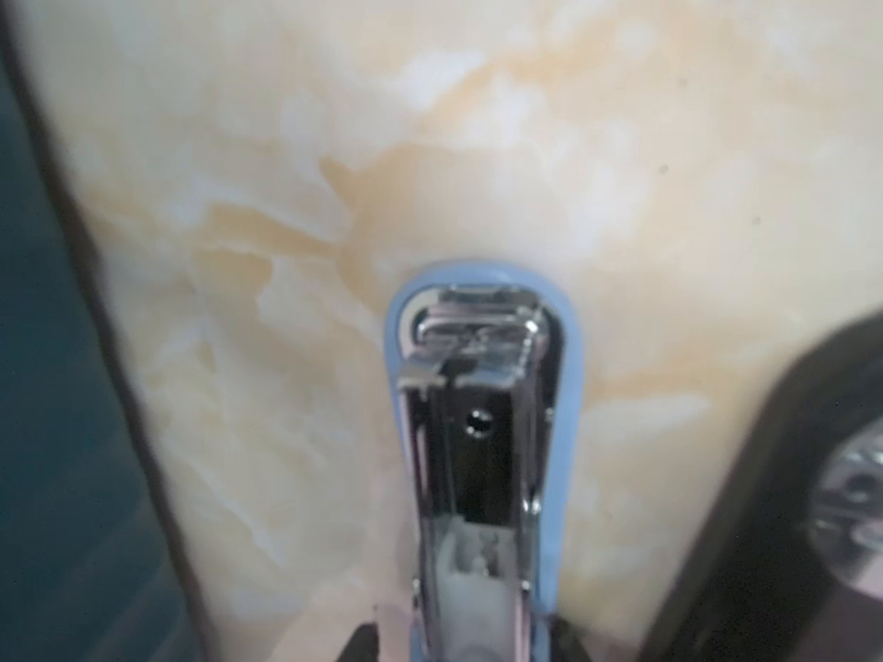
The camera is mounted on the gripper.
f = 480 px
<question>Sweeping across the image from its left edge, which of the light-blue stapler near (482, 470) or the black stapler near (757, 544) would the gripper draw level with first?</question>
<answer>the light-blue stapler</answer>
<question>If the image were mirrored left to right before planning, on which side, right or left, would the black stapler near (757, 544) appear?</question>
<answer>left</answer>
